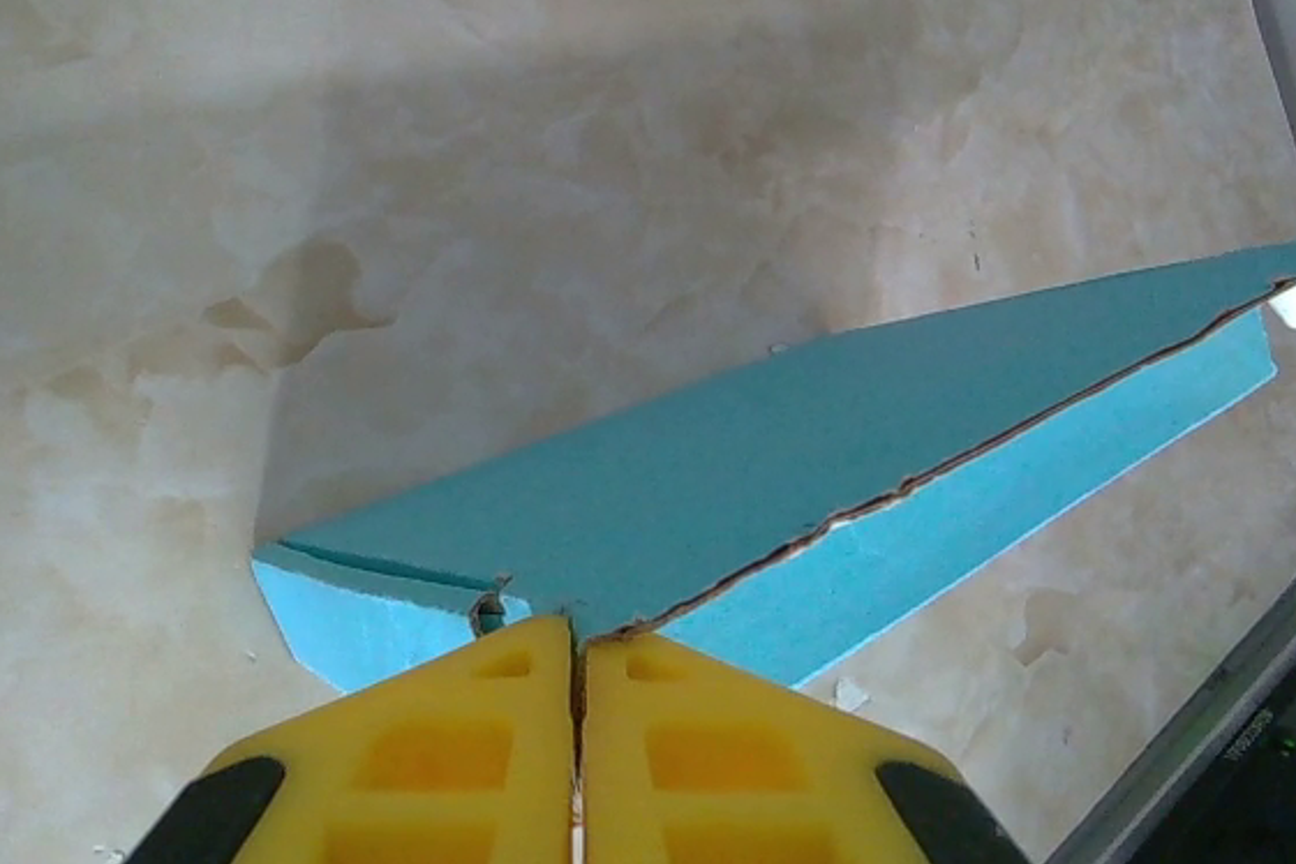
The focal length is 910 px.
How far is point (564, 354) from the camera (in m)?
0.263
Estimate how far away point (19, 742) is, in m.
0.185
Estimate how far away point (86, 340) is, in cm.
20.2
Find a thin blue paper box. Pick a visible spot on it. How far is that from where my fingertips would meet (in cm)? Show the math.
Where the fingertips would meet: pixel (579, 667), depth ≈ 9.4 cm
Thin blue paper box: pixel (763, 514), depth ≈ 12.8 cm
Ahead = object depth - fingertip depth = 12.8 - 9.4 = 3.4 cm
Right of the fingertips ≈ 2.6 cm
Down from the fingertips ≈ -0.9 cm
Straight-line distance = √(ahead² + right² + down²) = √(3.4² + 2.6² + (-0.9)²) = 4.4 cm
